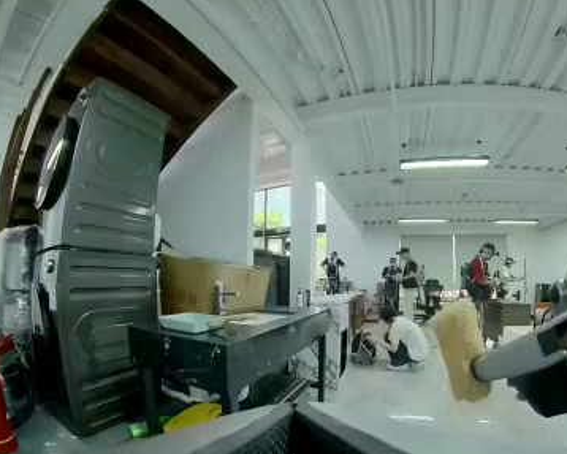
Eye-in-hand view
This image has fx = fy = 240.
point column 304, row 114 distance to camera (cm) = 263
distance from point column 184, row 190 to point column 181, row 190 (cm) = 5
point column 200, row 190 depth (from camera) (cm) = 229
point column 198, row 121–point column 485, row 374 distance (cm) = 263
